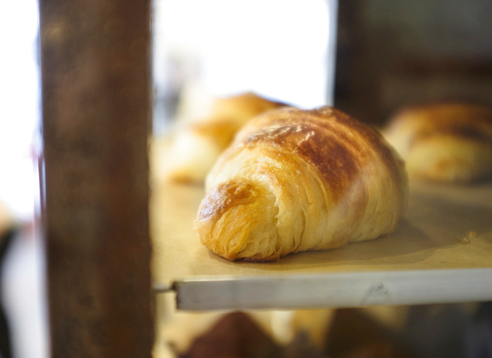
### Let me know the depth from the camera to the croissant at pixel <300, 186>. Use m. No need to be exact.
approx. 0.30 metres

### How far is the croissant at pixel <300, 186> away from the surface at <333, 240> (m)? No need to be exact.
approx. 0.03 metres

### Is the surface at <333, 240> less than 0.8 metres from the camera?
yes

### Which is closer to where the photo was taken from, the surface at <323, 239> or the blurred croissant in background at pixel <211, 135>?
the surface at <323, 239>

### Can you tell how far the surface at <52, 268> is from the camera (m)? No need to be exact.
approx. 0.22 metres

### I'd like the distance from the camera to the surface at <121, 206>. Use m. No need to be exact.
approx. 0.22 metres

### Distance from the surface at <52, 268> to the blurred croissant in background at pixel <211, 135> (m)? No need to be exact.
approx. 0.28 metres

